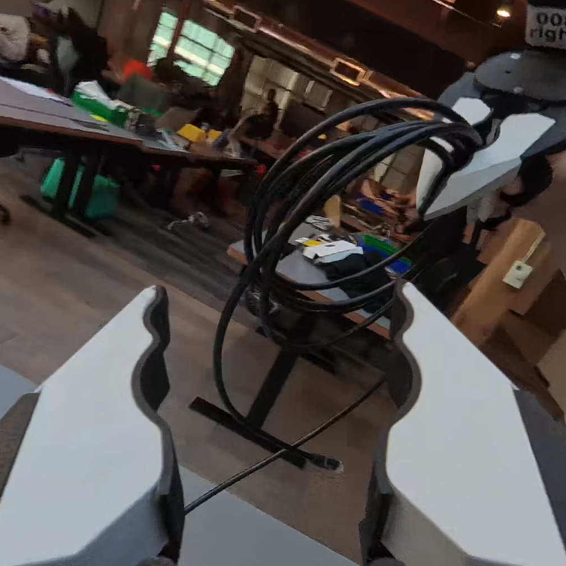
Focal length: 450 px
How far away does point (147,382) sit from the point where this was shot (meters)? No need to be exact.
~0.10 m.
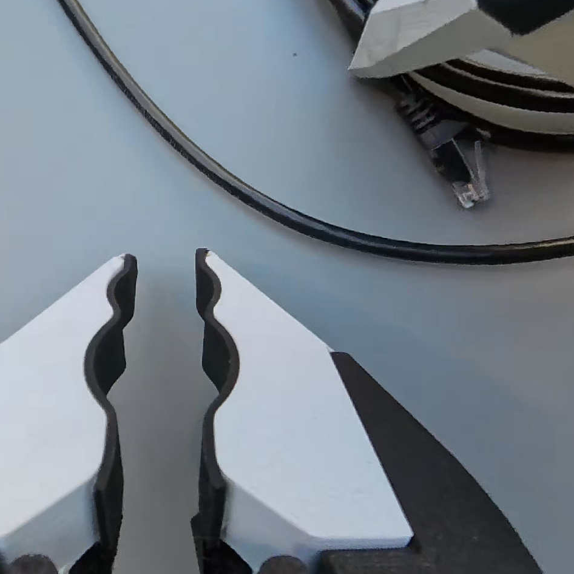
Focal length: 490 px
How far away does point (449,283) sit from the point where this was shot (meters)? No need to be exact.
~0.18 m.
